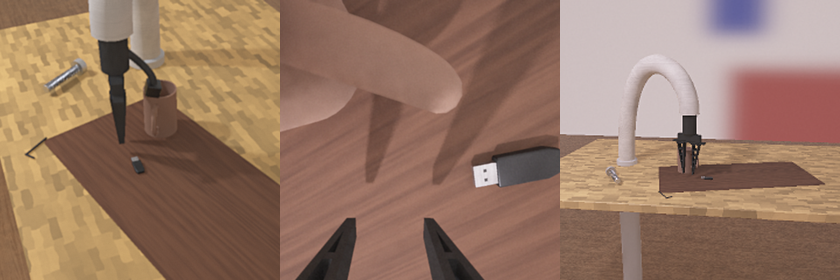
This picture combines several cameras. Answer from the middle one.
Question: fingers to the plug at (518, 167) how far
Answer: 74 mm.

